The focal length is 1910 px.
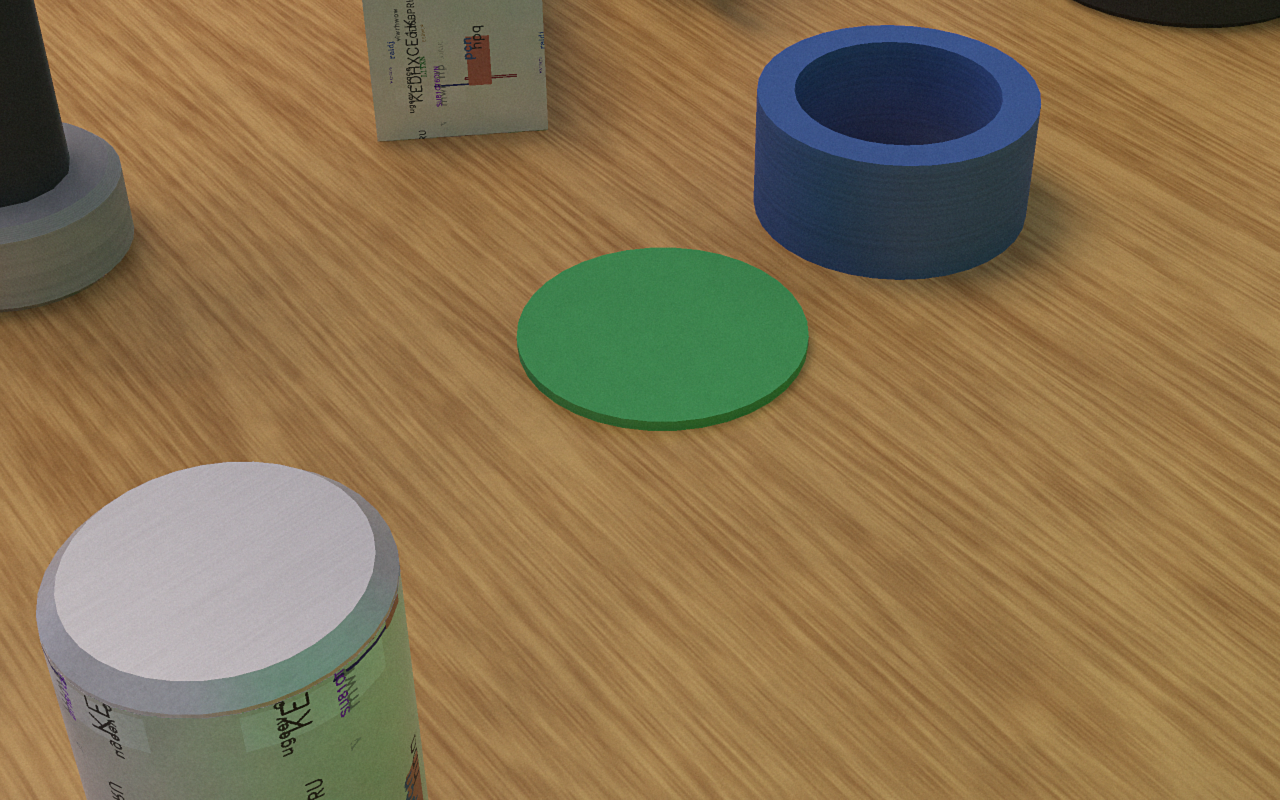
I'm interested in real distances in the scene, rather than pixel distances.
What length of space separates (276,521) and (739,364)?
1.005 ft

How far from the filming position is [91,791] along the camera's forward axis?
0.357m

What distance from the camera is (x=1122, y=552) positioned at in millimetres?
577

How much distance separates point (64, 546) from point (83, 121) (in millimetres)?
467

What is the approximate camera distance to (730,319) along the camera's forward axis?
0.666 metres

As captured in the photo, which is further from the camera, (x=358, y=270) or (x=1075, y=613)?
(x=358, y=270)

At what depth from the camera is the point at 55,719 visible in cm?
52.9

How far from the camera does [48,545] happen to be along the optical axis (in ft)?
1.918

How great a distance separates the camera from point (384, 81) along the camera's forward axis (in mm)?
752

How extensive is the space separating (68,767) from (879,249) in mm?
330

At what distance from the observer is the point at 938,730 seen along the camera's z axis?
1.716ft

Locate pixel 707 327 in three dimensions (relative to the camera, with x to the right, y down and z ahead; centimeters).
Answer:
(2.3, -2.5, 66.2)

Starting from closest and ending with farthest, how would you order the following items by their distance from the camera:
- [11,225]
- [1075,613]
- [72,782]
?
[72,782], [1075,613], [11,225]

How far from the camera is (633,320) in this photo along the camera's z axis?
0.666m

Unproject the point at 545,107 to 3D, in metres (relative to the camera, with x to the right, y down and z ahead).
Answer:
(-0.038, -0.118, 0.767)

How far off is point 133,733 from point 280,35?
1.831 ft

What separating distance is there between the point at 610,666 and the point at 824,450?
11.6cm

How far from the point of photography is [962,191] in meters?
0.671

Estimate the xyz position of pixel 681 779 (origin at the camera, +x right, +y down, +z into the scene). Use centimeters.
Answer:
(1.1, 10.1, 51.0)

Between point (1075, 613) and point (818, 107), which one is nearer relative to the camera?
point (1075, 613)

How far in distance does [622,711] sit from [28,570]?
0.189 metres

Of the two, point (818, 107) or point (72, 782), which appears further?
point (818, 107)

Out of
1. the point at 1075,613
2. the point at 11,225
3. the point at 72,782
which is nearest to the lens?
the point at 72,782
